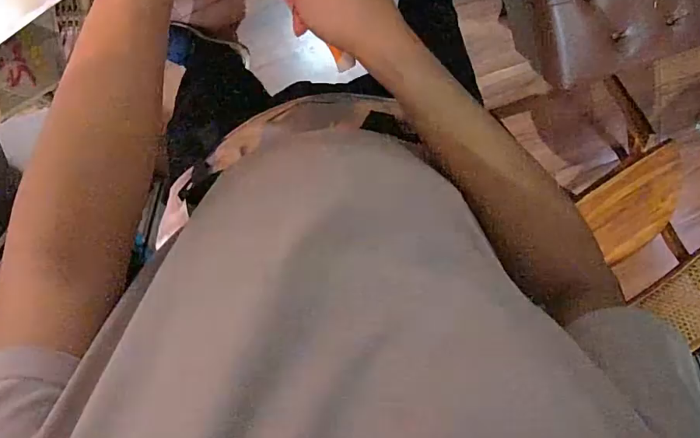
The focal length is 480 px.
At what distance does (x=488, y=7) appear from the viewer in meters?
1.16

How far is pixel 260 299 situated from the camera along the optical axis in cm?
22.5

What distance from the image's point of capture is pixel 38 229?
23.6 cm

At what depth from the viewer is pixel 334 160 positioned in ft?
1.05

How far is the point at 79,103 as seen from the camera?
0.26 meters

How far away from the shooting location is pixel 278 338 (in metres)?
0.21

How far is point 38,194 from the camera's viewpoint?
0.792 ft

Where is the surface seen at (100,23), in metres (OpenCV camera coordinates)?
(-0.159, -0.130, 0.263)

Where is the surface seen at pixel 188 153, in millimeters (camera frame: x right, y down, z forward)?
(-211, -86, 597)

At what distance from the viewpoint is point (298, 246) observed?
0.827 ft

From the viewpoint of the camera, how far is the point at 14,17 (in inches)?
13.17
